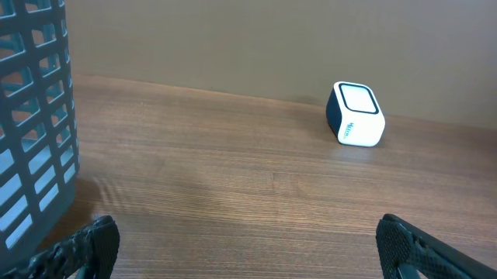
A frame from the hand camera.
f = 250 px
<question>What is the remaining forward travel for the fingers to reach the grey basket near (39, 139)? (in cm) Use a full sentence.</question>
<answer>Moving straight along its axis, the tool tip reaches the level of the grey basket after 10.8 centimeters.</answer>
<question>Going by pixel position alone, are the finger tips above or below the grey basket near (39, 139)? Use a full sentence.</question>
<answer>In the image, the finger tips are below the grey basket near (39, 139).</answer>
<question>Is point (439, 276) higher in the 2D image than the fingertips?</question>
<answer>No.</answer>
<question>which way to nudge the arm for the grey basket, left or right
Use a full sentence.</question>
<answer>With respect to the fingers, the grey basket is located on the left.</answer>
